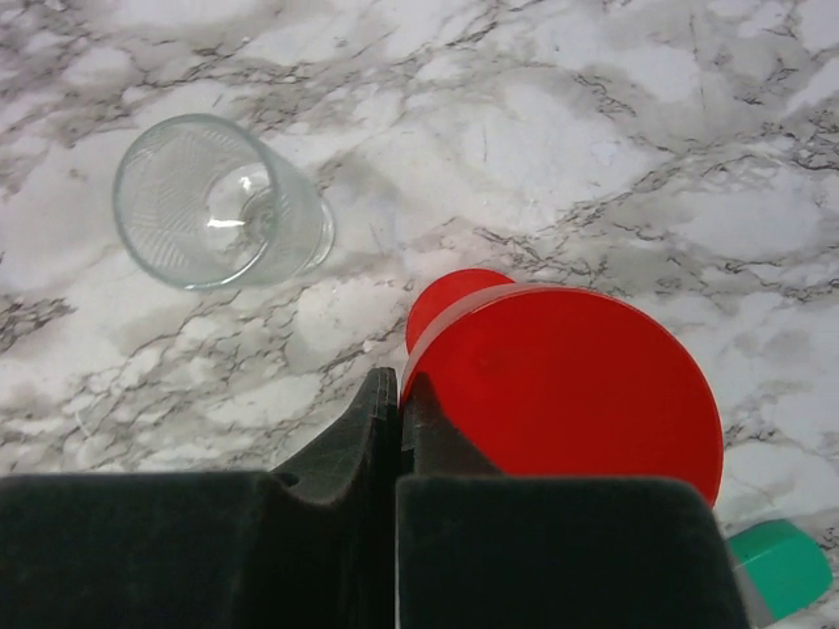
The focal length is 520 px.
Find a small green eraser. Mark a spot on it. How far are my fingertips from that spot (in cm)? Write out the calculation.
Where the fingertips would meet: pixel (403, 385), depth ≈ 14.9 cm
Small green eraser: pixel (788, 569), depth ≈ 28.7 cm
Forward = object depth − fingertip depth = 28.7 − 14.9 = 13.8 cm
Right of the fingertips ≈ 21.2 cm
Down from the fingertips ≈ 12.2 cm
Distance = √(forward² + right² + down²) = √(13.8² + 21.2² + 12.2²) = 28.1 cm
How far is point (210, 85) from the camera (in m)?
0.31
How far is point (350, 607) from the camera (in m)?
0.06
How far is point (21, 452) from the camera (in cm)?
33.2
